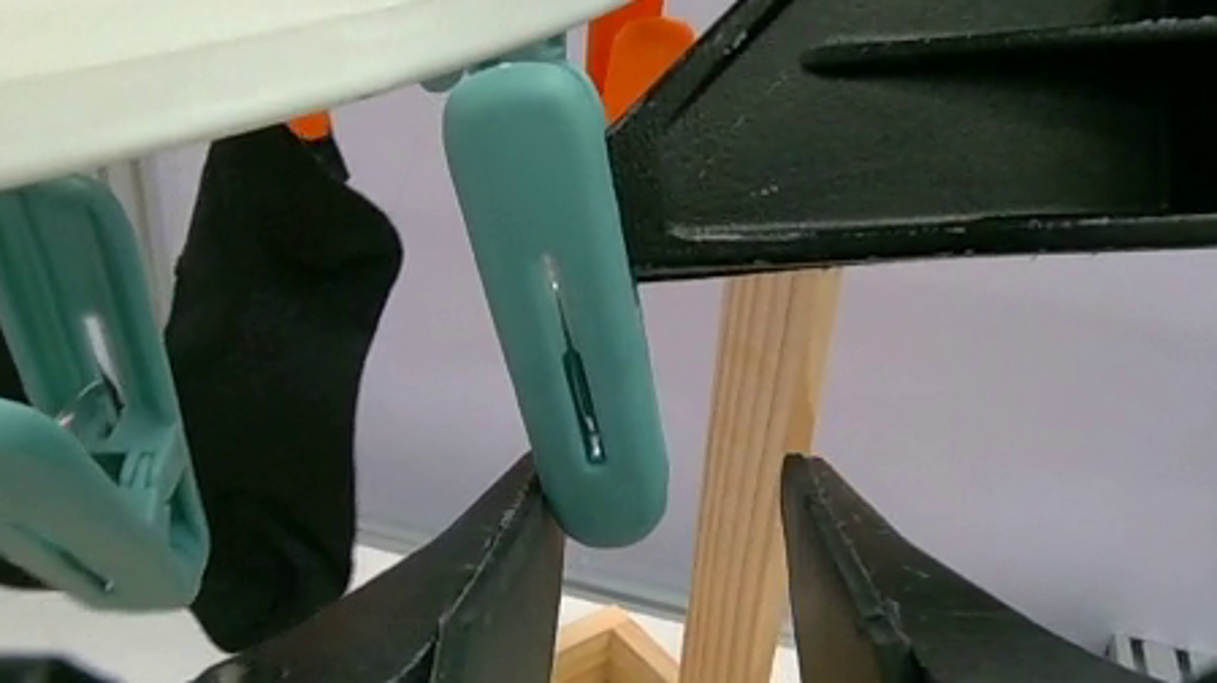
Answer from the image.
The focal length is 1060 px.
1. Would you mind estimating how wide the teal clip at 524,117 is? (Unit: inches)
Maybe 0.6 inches.
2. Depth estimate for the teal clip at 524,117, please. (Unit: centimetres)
Its depth is about 10.1 centimetres.
